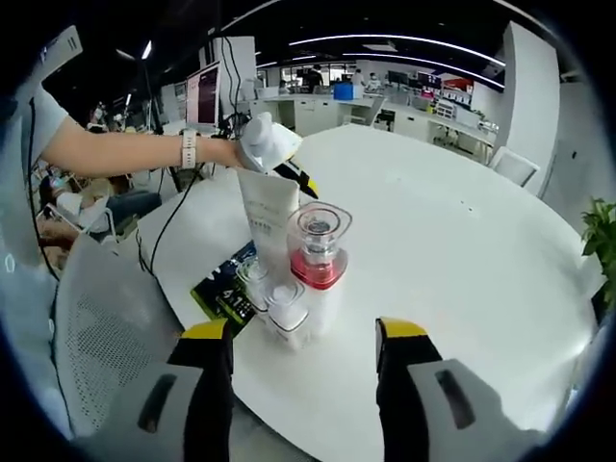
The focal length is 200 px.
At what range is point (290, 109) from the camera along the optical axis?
320.5cm

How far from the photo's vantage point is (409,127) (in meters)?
1.805

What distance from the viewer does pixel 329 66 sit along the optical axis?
165.98 inches

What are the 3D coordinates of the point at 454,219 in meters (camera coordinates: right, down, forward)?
(0.339, -0.025, 0.372)

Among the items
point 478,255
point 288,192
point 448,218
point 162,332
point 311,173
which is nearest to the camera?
point 288,192

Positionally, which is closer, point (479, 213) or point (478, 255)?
point (478, 255)

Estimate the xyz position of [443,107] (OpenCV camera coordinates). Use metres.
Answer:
(1.835, -1.654, 1.867)

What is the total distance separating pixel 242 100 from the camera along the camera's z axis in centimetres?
327.2

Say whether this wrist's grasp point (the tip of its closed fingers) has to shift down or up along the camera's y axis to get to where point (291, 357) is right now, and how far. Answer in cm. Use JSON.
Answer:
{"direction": "down", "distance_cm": 9.1}

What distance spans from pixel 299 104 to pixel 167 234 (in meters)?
2.858

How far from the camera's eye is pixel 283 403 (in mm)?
159

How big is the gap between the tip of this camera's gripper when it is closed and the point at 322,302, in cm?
2.9

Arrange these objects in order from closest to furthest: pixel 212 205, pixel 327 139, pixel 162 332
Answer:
pixel 162 332 → pixel 212 205 → pixel 327 139

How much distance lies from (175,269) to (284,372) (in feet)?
0.838

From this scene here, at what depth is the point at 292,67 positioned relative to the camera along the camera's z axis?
4.258 m

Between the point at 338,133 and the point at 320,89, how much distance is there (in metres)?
3.342

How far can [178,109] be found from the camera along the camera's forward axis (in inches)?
140.87

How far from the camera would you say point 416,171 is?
553mm

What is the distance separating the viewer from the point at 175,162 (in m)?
0.245

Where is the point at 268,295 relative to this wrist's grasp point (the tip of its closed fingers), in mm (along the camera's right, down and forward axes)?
(-39, -8, 16)

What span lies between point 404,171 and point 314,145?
35.9cm

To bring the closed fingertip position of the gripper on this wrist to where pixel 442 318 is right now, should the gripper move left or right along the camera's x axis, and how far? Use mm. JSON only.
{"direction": "right", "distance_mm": 178}

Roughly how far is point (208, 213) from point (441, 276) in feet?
1.589

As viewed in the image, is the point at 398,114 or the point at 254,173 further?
the point at 398,114

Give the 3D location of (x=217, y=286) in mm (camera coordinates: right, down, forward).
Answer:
(-134, 83, 278)

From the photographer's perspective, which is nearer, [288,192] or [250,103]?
[288,192]

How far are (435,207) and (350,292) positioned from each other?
1.036 feet
